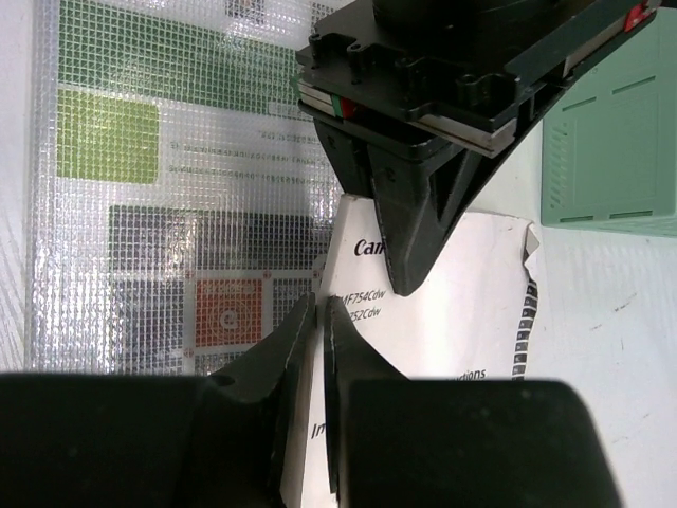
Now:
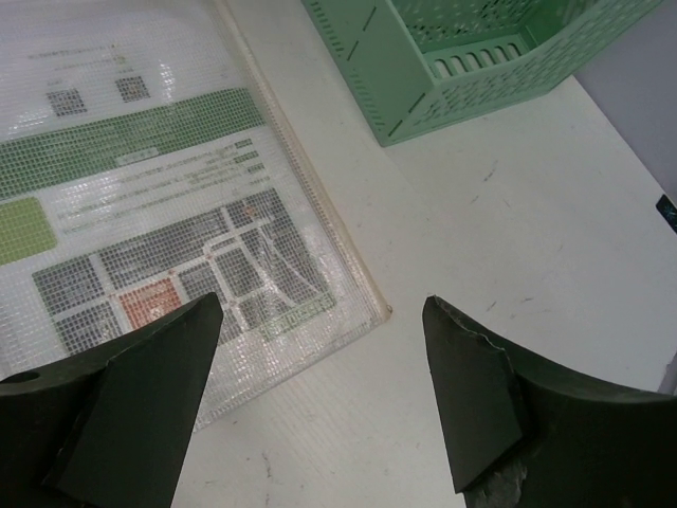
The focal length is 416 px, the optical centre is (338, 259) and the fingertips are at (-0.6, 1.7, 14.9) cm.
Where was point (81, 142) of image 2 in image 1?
[240, 62]
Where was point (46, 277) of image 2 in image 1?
[125, 218]
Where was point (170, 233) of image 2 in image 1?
[287, 226]
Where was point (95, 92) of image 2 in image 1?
[285, 5]
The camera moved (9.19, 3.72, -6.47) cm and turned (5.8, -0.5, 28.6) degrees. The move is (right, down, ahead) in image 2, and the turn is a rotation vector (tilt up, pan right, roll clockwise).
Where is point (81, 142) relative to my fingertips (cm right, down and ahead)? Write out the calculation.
In image 1: (240, 62)
Lens distortion: small
Corrected for the turn = (240, 62) rotated by (-5.8, 0.5, -28.6) degrees = (178, 176)
Shift in x = 178 - 81 = 97 px
Pixels from centre = 178 - 338 = -160 px
Depth = (focal length * move right - pixels from centre * move ahead) / shift = (416 * 9.19 - (-160) * (-6.47)) / 97 = (3823.04 - 1035.2) / 97 = 2787.84 / 97 = 28.7 cm
Right of the camera: about -18.0 cm
Down from the camera: about -8.2 cm
Offset = (right, down, depth) - fingertips = (-18.0, -8.2, 28.7) - (-0.6, 1.7, 14.9) = (-17.4, -9.9, 13.8) cm
Would closing now pinch that exact spot? no
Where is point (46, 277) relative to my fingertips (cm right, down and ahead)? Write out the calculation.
In image 1: (125, 218)
Lens distortion: small
Corrected for the turn = (125, 218) rotated by (-5.8, 0.5, -28.6) degrees = (144, 365)
Shift in x = 144 - 46 = 98 px
Pixels from centre = 144 - 338 = -194 px
Depth = (focal length * move right - pixels from centre * move ahead) / shift = (416 * 9.19 - (-194) * (-6.47)) / 98 = (3823.04 - 1255.18) / 98 = 2567.86 / 98 = 26.2 cm
Right of the camera: about -18.8 cm
Down from the camera: about 1.1 cm
Offset = (right, down, depth) - fingertips = (-18.8, 1.1, 26.2) - (-0.6, 1.7, 14.9) = (-18.2, -0.6, 11.3) cm
Would closing now pinch that exact spot? no
